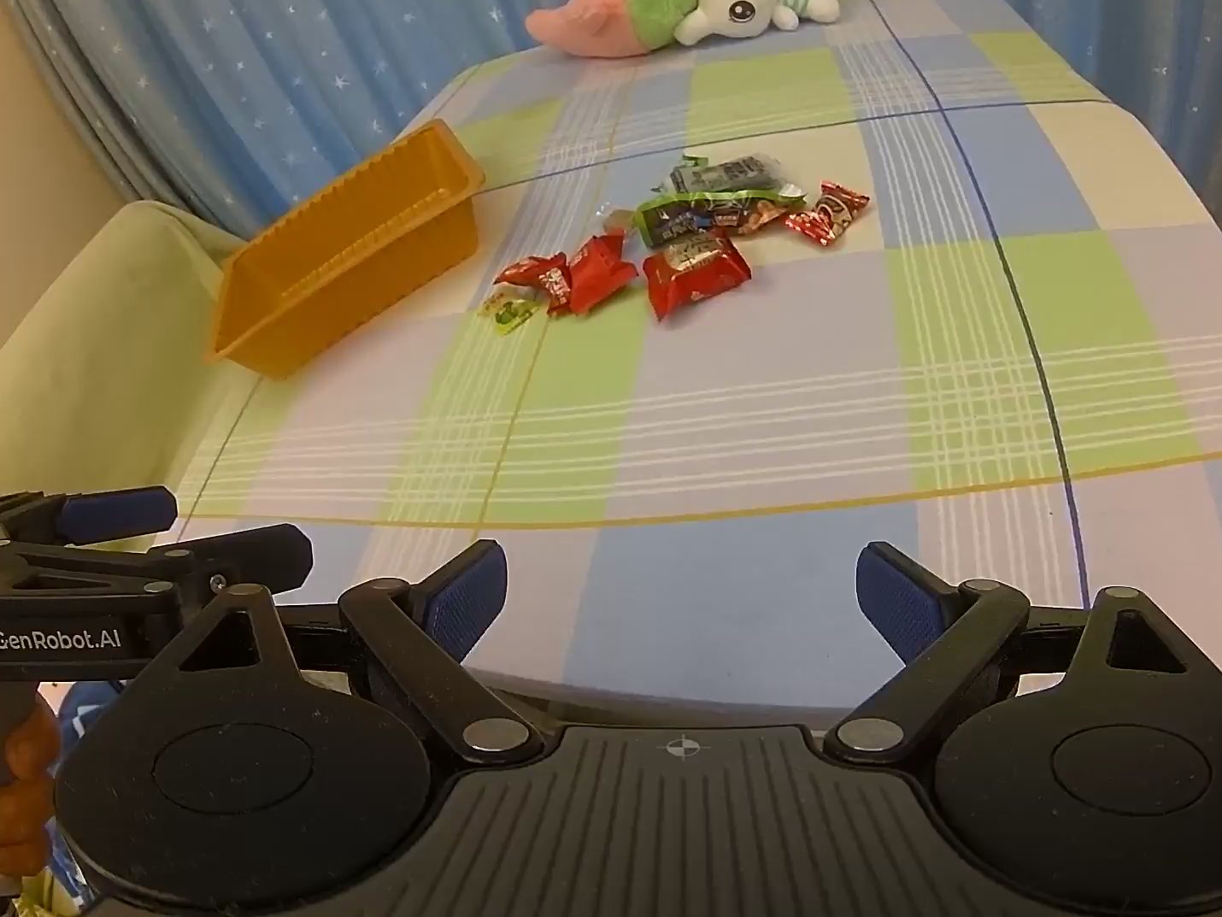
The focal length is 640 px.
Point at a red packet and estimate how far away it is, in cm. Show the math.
Pixel: (695, 267)
Endpoints: (648, 289), (737, 249)
Apparent size = √((737 − 648)² + (289 − 249)²) = 98 px
Actual size ≈ 5.9 cm
Depth = focal length × actual size / apparent size = 640 × 5.9 / 98 = 38.5 cm
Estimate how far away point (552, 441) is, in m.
0.350
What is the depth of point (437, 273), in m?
0.493
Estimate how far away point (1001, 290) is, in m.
0.329
